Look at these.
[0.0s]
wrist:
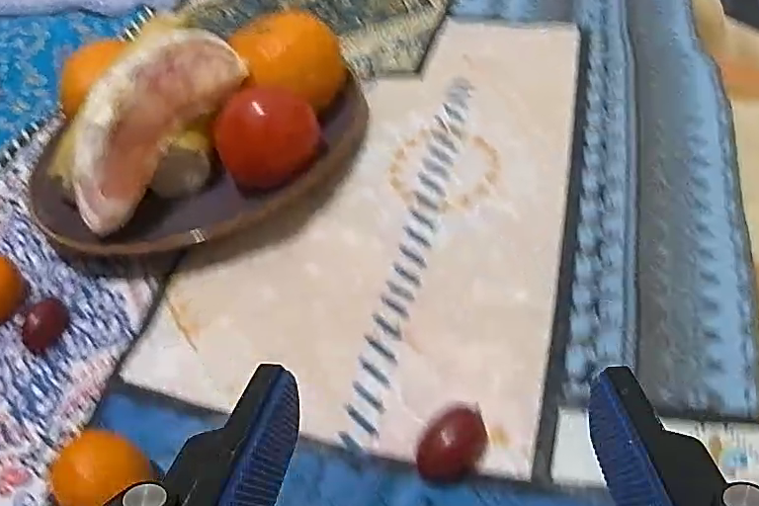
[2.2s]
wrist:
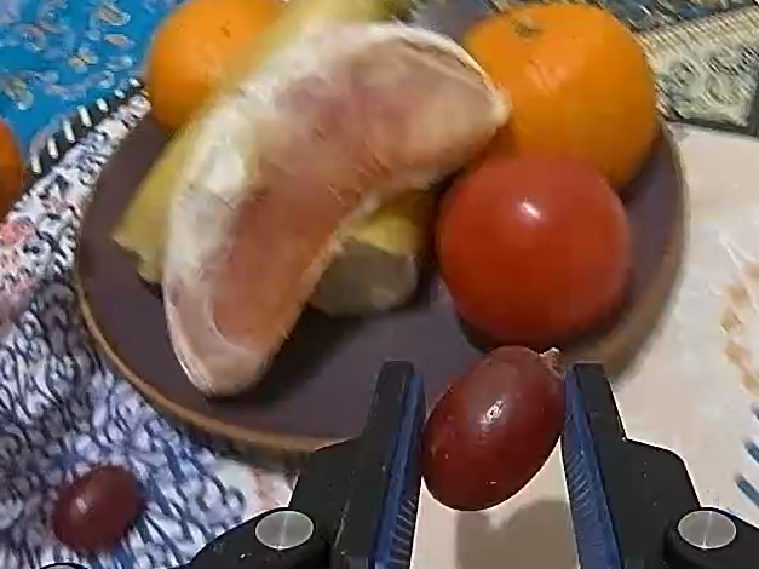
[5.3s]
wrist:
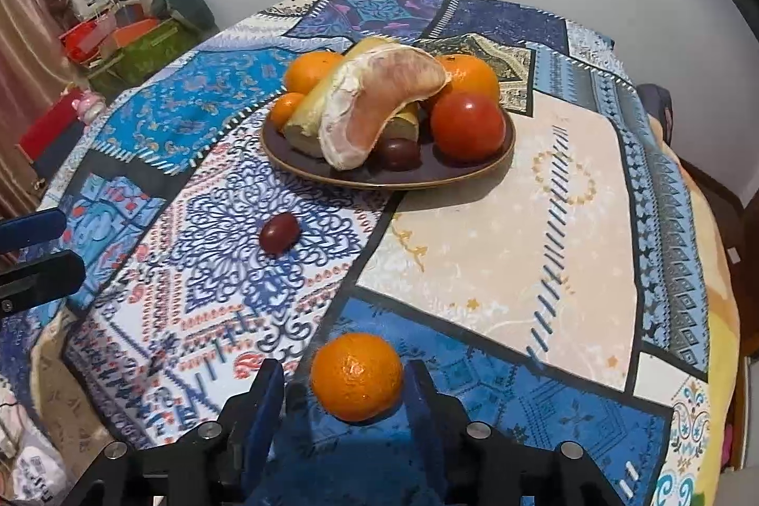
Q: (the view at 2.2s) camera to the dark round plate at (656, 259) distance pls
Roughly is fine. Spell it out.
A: Twenty centimetres.
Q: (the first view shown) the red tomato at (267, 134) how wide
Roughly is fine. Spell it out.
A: Five centimetres.
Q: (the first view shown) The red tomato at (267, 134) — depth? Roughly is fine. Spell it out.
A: Twenty-six centimetres.
